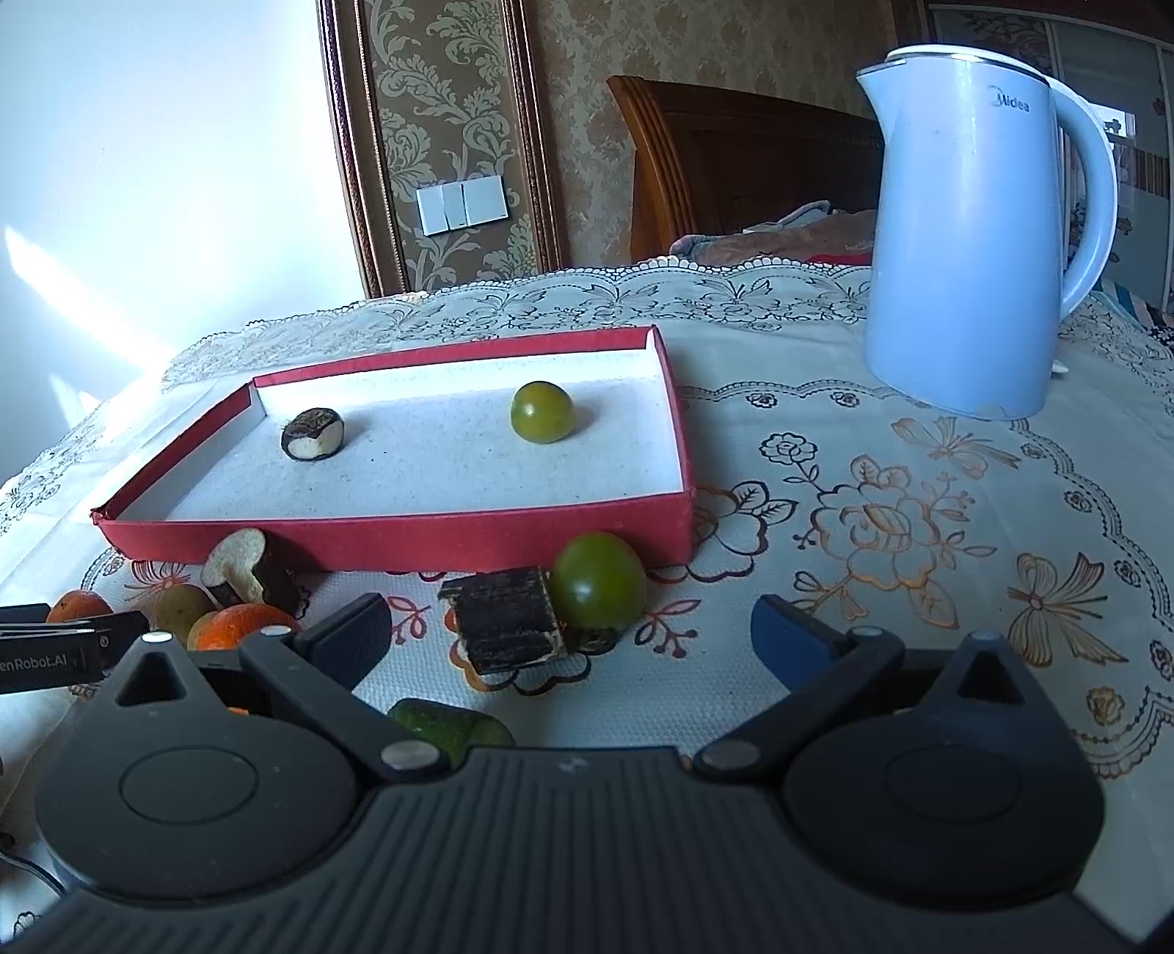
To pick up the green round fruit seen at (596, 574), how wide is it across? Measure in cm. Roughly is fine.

I'd put it at 3 centimeters.

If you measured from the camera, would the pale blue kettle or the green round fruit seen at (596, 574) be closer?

The green round fruit.

